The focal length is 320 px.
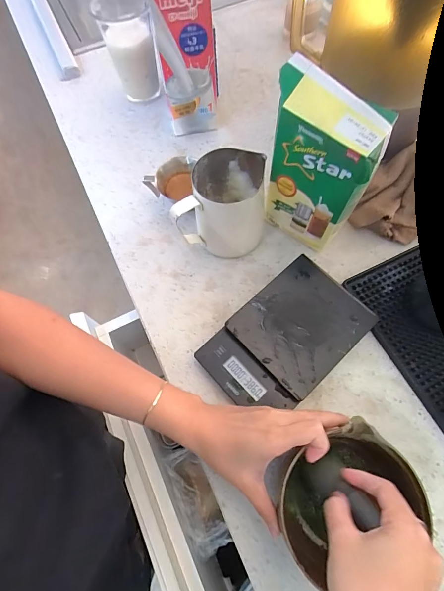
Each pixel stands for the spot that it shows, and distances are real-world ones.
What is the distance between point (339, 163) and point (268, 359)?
21.6 cm

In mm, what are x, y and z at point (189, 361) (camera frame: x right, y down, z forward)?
(-39, 79, 386)

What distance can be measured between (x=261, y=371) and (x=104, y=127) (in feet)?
1.535

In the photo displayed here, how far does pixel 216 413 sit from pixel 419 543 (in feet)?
0.561

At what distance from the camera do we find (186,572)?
37.9cm

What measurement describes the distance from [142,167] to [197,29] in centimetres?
18.7

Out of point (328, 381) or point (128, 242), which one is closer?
point (328, 381)

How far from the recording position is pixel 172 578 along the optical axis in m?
0.371

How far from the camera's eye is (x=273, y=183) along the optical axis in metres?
0.395

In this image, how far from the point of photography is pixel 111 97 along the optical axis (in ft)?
1.776

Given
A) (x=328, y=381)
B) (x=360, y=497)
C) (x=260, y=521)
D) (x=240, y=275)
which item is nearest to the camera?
(x=360, y=497)

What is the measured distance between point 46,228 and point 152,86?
1.127 m

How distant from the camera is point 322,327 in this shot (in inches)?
14.55

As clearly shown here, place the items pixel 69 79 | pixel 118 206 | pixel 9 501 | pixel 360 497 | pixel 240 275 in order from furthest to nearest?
pixel 69 79
pixel 118 206
pixel 240 275
pixel 360 497
pixel 9 501

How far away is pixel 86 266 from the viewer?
131.4cm

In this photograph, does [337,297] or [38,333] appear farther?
[337,297]

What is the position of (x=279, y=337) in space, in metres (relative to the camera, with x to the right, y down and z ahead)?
(0.066, 0.048, 0.365)

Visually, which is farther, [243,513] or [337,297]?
[337,297]

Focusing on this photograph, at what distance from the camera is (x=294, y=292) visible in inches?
15.28

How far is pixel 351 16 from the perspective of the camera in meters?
0.375

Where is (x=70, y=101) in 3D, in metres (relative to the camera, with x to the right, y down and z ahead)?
(-0.263, -0.336, 0.553)

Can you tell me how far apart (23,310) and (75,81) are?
0.510m

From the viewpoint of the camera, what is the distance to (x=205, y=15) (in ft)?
1.265
